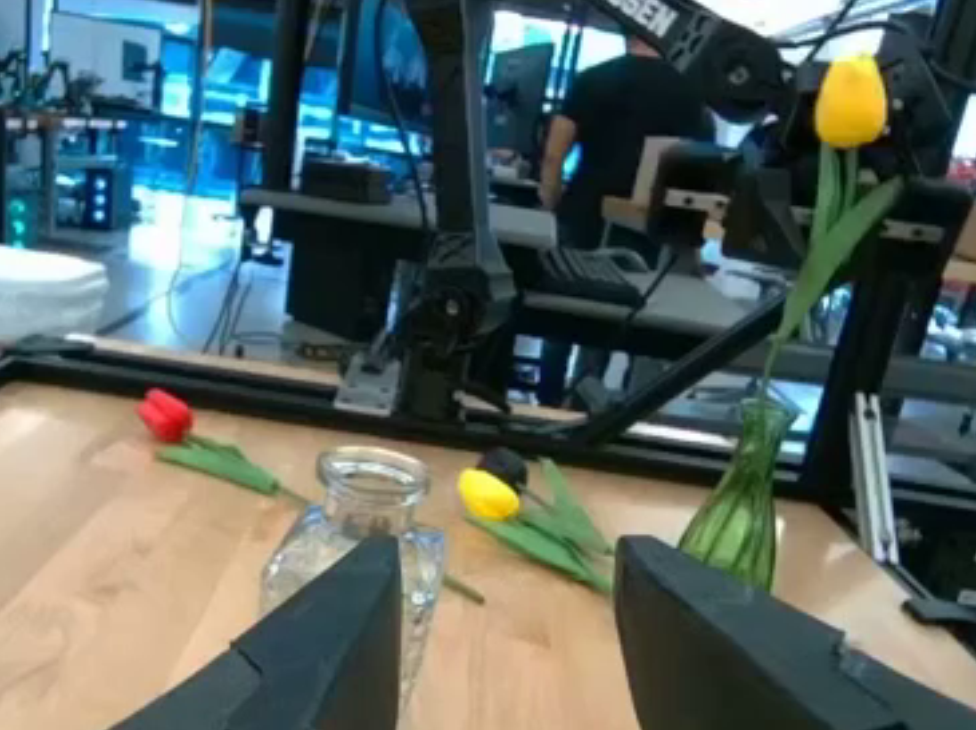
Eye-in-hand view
(1) What's the forward offset of the green vase @ x=728, y=541 from the fingertips along the tool axis, in mm? Roughly is fine.
Solution: 335 millimeters.
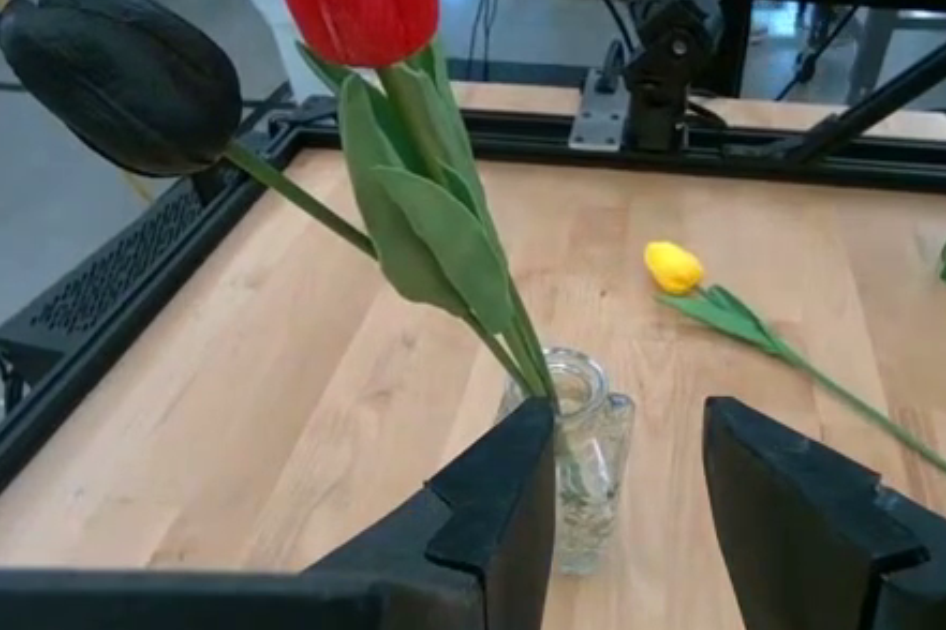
(2) What's the forward offset of the green stem @ x=245, y=159 from the fingertips along the tool axis, in mm? Roughly is fine.
Solution: 79 millimeters.
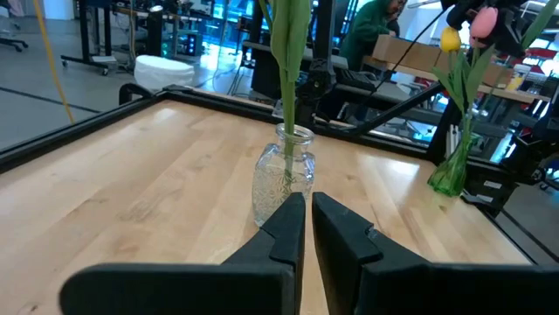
(3) What's the forward offset of the vase @ x=284, y=170 from the fingertips along the tool axis, in mm? Roughly is fine.
Solution: 199 millimeters.
